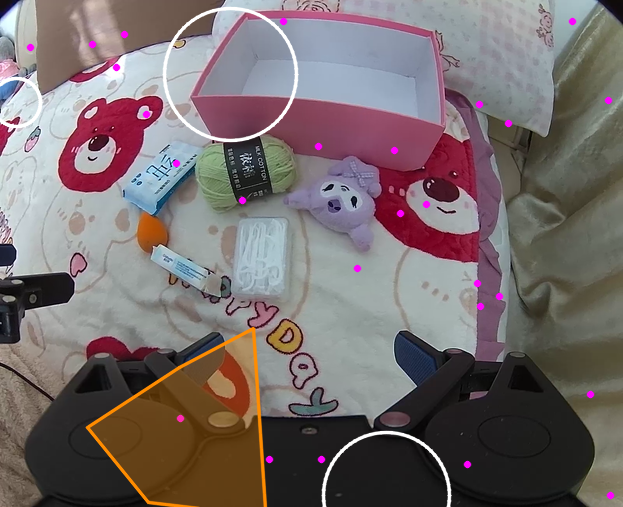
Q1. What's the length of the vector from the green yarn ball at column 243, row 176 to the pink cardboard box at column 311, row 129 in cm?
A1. approx 9.5 centimeters

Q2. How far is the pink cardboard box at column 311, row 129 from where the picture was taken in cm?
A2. Close to 30.4 centimeters.

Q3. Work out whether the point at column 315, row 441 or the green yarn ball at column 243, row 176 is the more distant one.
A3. It's the green yarn ball at column 243, row 176.

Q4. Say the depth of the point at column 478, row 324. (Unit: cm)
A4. It's roughly 28.8 centimeters from the lens.

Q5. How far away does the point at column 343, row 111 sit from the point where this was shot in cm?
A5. 26.4 centimeters from the camera.

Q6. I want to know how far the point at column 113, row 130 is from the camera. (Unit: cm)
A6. Its depth is about 39.3 centimeters.

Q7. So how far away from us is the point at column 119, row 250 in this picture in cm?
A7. Somewhere near 32.9 centimeters.

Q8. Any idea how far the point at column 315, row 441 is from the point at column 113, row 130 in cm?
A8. Around 57.1 centimeters, point to point.

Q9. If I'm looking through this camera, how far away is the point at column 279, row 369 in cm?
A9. The point at column 279, row 369 sits about 29.1 centimeters away.

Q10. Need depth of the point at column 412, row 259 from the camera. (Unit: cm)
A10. Roughly 31.7 centimeters.

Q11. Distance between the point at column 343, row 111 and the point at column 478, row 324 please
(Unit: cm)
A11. They're about 27.7 centimeters apart.

